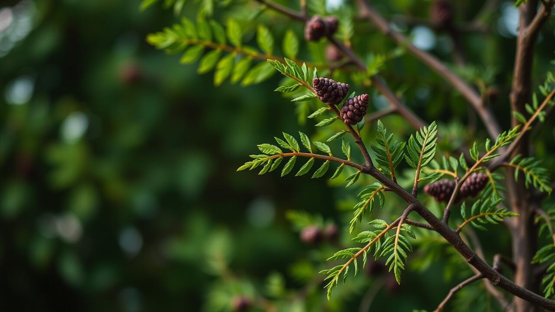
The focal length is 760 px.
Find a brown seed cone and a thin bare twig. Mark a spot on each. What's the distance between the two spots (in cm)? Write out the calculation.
Brown seed cone: pixel (329, 90), depth ≈ 39.1 cm
Thin bare twig: pixel (457, 289), depth ≈ 43.4 cm
Difference in the image plane ≈ 13.4 cm
Depth difference = 43.4 - 39.1 = 4.3 cm
Total distance = sqrt(difference in the image plane^2 + depth difference^2) = sqrt(13.4^2 + 4.3^2) = 14.1 cm
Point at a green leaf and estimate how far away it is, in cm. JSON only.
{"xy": [422, 146], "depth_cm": 41.3}
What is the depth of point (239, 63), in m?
0.575
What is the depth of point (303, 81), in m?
0.402
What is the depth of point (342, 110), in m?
0.395
